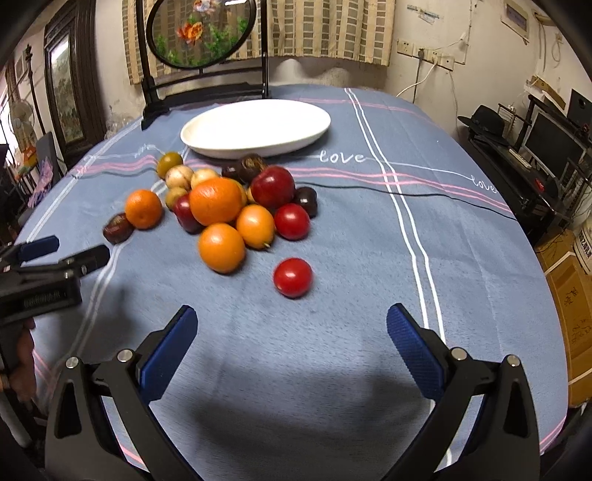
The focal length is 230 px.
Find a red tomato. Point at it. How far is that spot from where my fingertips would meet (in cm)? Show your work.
Where the fingertips would meet: at (294, 304), depth ~ 12.9 cm
Red tomato: at (292, 278), depth ~ 16.0 cm
Forward = object depth - fingertip depth = 16.0 - 12.9 = 3.1 cm
Right of the fingertips ~ -0.1 cm
Down from the fingertips ~ -1.1 cm
Total distance = sqrt(forward**2 + right**2 + down**2) = sqrt(3.1**2 + (-0.1)**2 + (-1.1)**2) = 3.3 cm
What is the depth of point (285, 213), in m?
0.201
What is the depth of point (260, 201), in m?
0.206
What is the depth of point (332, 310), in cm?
16.2
